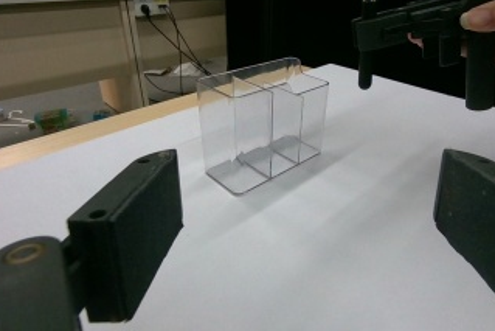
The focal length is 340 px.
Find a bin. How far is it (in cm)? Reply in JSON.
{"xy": [264, 125], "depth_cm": 30.8}
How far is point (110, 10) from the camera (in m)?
1.503
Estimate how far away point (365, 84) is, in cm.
30.6
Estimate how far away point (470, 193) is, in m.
0.086
